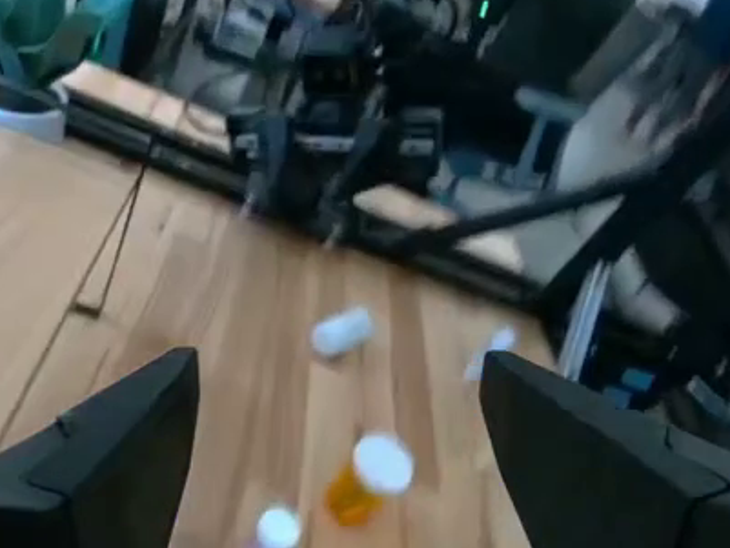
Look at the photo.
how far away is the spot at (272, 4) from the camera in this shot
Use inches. 60.4 in
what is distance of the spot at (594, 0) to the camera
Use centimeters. 219.1 cm
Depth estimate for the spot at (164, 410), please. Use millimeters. 81 mm
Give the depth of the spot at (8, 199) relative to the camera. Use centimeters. 33.4 cm
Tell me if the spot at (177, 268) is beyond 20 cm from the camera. yes
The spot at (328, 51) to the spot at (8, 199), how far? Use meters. 0.288 m
